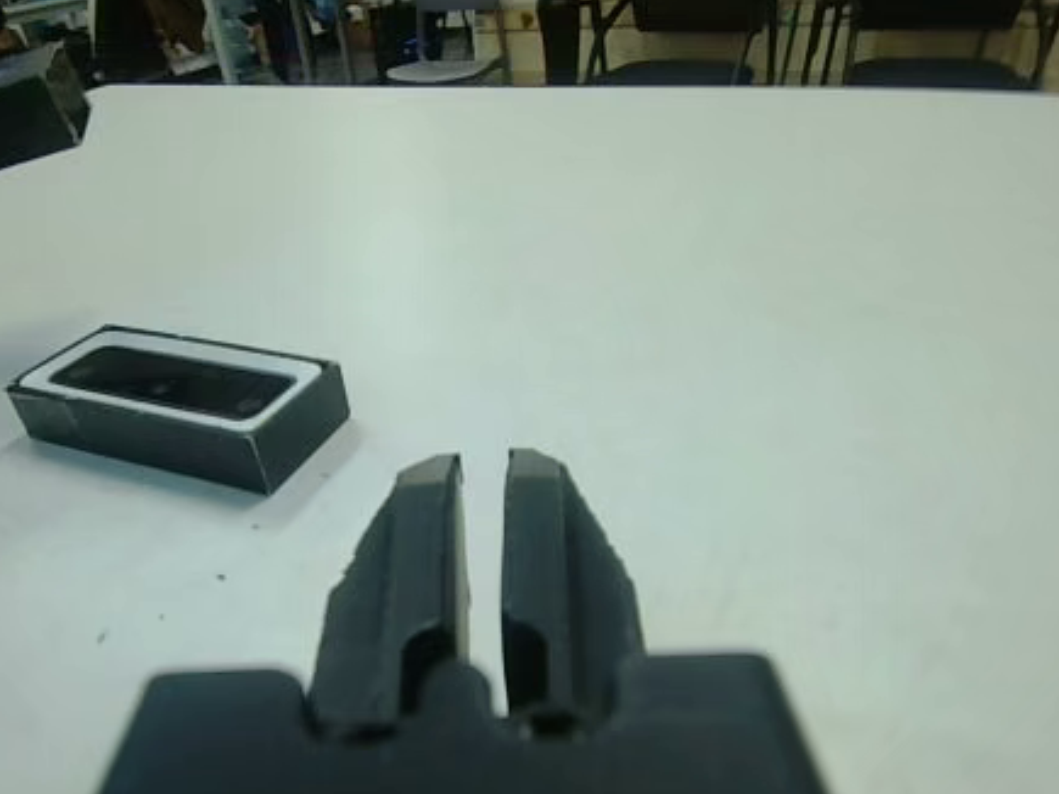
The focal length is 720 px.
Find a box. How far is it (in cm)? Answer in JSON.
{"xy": [230, 415], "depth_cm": 22.2}
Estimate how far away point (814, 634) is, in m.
0.171
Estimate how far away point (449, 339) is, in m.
0.300
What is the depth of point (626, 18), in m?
2.595
